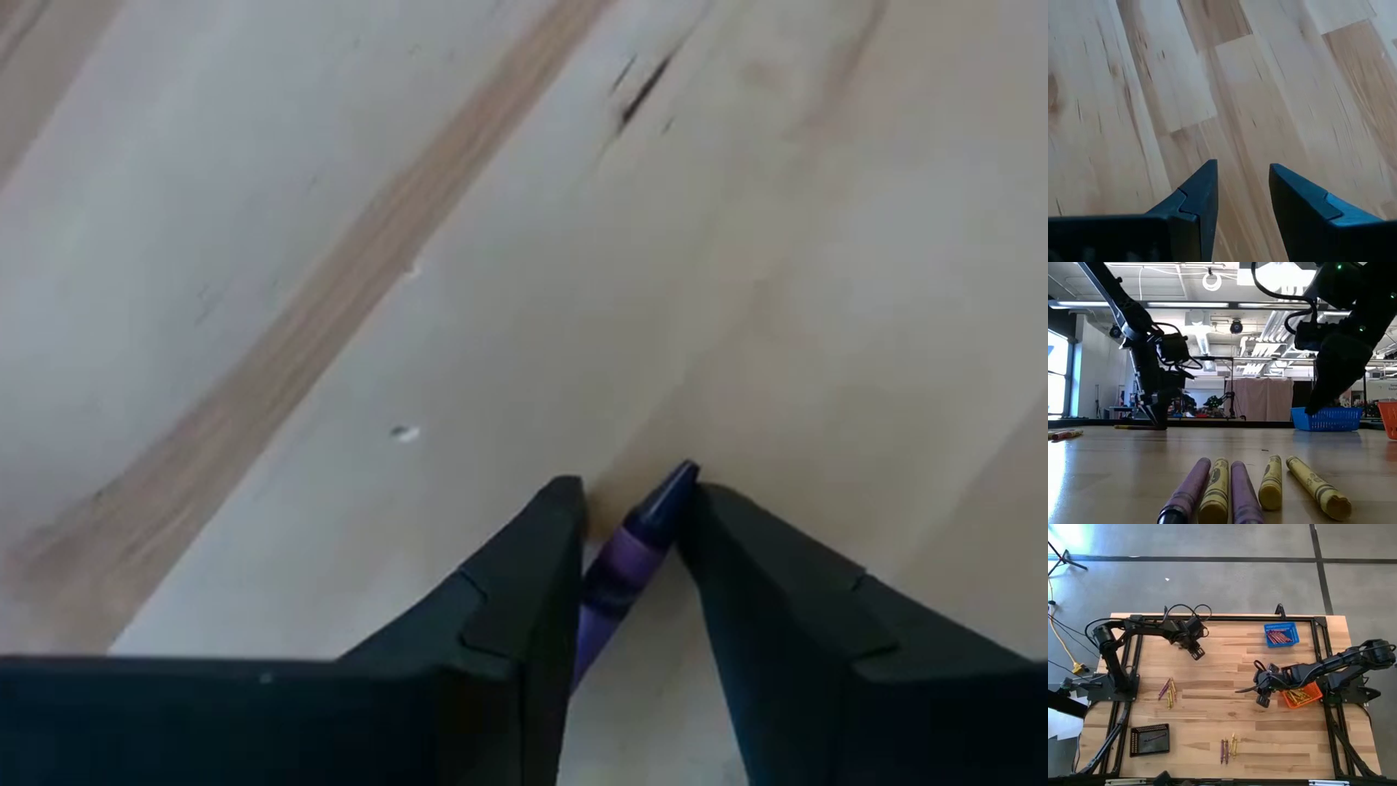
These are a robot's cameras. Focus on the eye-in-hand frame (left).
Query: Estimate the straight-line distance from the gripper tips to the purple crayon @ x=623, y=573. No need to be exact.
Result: about 2 cm
